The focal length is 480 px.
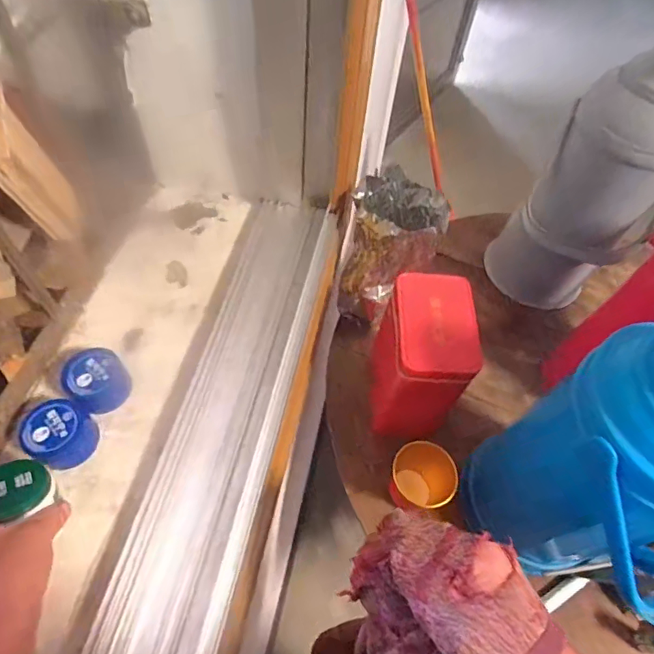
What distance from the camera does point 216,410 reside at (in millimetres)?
500

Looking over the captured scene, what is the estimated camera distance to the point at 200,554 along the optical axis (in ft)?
1.403

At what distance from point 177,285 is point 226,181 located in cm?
17.9

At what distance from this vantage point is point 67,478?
19.51 inches

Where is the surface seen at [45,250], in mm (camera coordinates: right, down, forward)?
(-333, -91, 564)

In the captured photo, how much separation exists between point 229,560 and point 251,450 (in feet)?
0.327

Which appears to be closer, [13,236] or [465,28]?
[13,236]

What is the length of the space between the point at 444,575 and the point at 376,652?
0.115 metres

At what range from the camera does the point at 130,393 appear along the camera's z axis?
544 millimetres

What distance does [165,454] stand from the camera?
0.478 m

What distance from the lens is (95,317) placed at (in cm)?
59.6

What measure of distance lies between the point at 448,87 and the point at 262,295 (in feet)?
6.950

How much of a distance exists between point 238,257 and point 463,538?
1.432ft

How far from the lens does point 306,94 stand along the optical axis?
0.528m

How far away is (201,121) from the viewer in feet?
2.087

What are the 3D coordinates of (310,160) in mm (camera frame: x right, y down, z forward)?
(-21, -211, 604)

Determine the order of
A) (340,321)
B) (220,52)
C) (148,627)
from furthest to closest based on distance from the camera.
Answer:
(340,321), (220,52), (148,627)

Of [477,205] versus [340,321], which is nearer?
[340,321]

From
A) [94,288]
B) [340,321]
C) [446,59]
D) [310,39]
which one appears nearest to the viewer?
[310,39]

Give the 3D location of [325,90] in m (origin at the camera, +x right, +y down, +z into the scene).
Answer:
(-0.001, -0.259, 0.521)

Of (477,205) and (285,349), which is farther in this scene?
(477,205)

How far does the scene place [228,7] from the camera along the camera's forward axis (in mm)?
482

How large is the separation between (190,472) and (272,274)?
0.844ft
